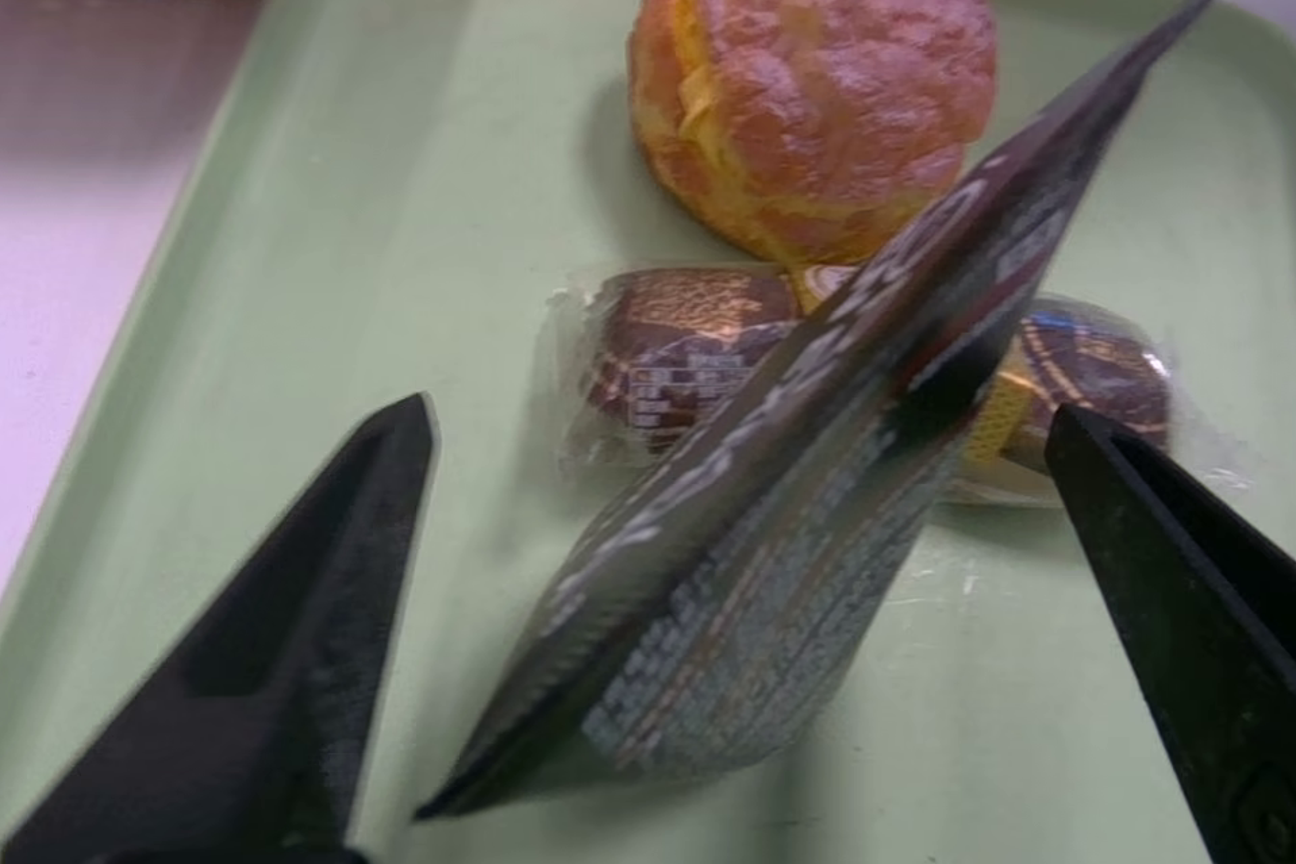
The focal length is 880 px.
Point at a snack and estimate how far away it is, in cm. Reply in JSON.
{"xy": [811, 70], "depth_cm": 15.9}
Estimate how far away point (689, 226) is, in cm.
20.5
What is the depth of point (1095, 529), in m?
0.113
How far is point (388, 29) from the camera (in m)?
0.219
